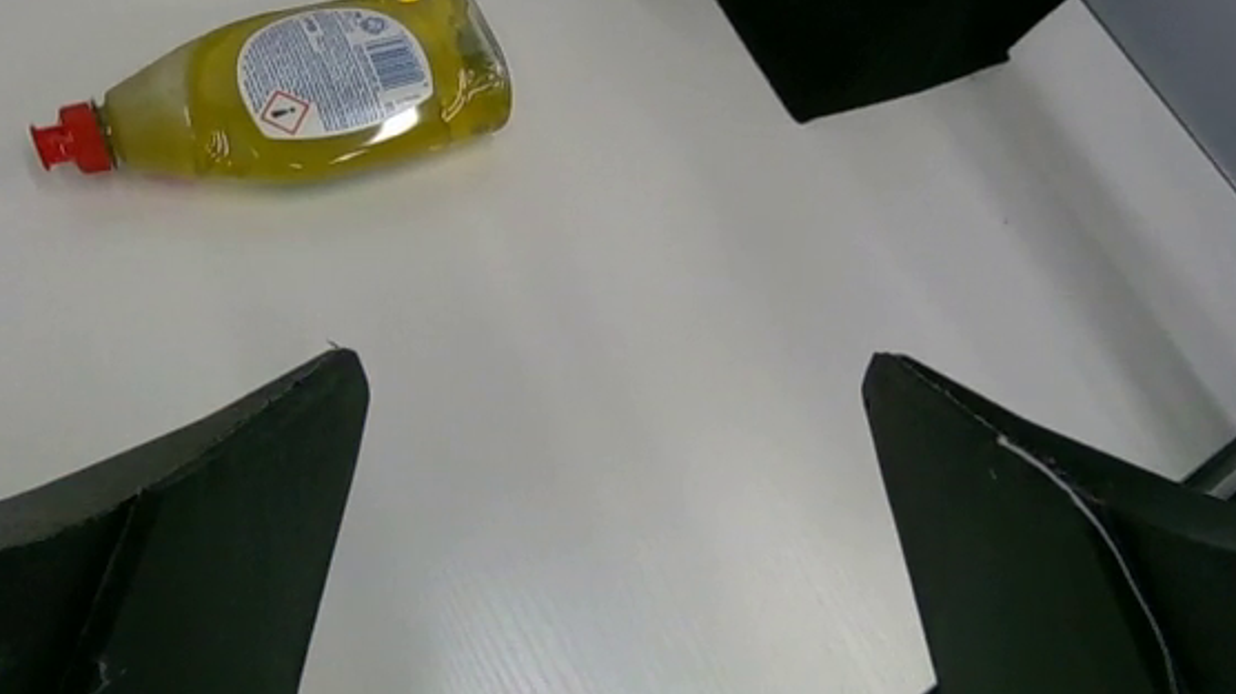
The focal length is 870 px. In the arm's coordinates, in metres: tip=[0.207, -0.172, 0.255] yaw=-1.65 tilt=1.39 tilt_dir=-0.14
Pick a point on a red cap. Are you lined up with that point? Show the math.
Red cap: pixel (78, 143)
Where the gripper would land, going straight down: (436, 594)
Gap right in the picture ≈ -0.172 m
Gap up in the picture ≈ 0.163 m
Picture right, in the arm's axes = (cos(yaw), sin(yaw)) = (cos(-1.65), sin(-1.65)) = (-0.079, -0.997)
Picture up, in the arm's axes = (-sin(yaw), cos(yaw)) = (0.997, -0.079)
Move = gap right × picture right + gap up × picture up = -0.172 × (-0.079, -0.997) + 0.163 × (0.997, -0.079) = (0.176, 0.159) m
Goal = tip + move = (0.207, -0.172) + (0.176, 0.159) = (0.383, -0.013) m
Length of the move = √(0.176² + 0.159²) = 0.237 m
Lined up (within 0.02 m)? 0.237 ≥ 0.02, so no
